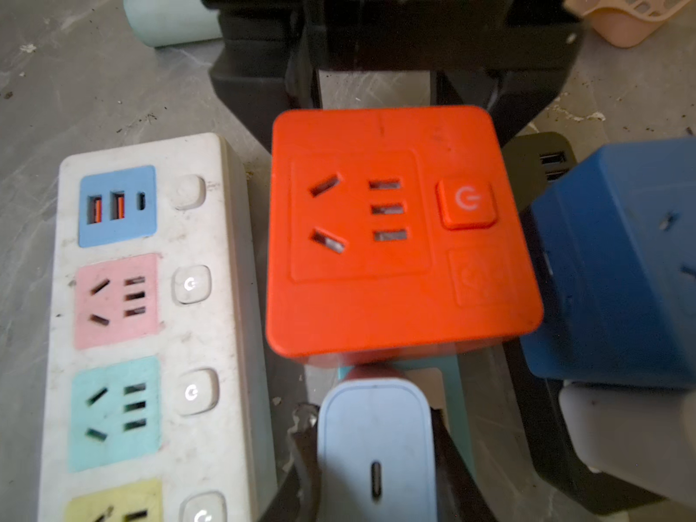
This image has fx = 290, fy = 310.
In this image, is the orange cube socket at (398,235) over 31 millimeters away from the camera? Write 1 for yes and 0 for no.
1
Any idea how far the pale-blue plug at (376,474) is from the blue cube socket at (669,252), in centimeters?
9 centimeters
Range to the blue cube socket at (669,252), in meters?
0.07 meters
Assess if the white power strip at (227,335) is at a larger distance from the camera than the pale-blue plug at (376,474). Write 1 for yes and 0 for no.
1
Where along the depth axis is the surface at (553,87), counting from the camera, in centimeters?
9 centimeters
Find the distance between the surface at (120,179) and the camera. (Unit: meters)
0.15 meters
